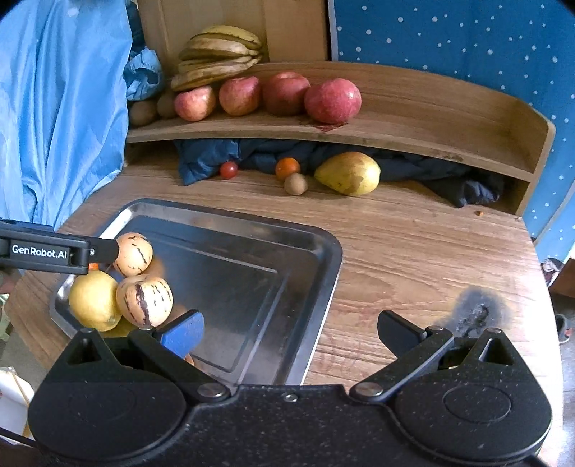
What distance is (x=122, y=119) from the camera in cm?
37.1

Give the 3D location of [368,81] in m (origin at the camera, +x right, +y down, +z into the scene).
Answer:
(0.110, -0.236, 0.318)

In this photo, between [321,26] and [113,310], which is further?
[321,26]

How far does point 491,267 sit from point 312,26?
389 mm

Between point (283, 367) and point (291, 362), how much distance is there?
0.43 inches

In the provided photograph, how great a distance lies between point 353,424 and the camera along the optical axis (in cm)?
4.5

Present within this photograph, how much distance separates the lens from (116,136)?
1.249 feet

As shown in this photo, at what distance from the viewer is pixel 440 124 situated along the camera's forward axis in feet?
0.987

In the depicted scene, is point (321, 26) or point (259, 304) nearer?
point (259, 304)

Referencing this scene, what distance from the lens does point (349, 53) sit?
0.307 m

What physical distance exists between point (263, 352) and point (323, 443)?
6.47 inches

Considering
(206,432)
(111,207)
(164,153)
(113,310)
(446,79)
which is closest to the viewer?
(206,432)

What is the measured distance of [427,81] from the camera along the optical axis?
0.940ft

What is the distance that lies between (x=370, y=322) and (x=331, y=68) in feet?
1.112

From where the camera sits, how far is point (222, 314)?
8.78 inches

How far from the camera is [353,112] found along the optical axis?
29.2cm

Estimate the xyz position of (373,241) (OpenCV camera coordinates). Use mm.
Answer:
(83, -5, 263)

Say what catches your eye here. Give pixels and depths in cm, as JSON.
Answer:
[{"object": "lemon", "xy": [92, 300], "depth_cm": 18.4}]
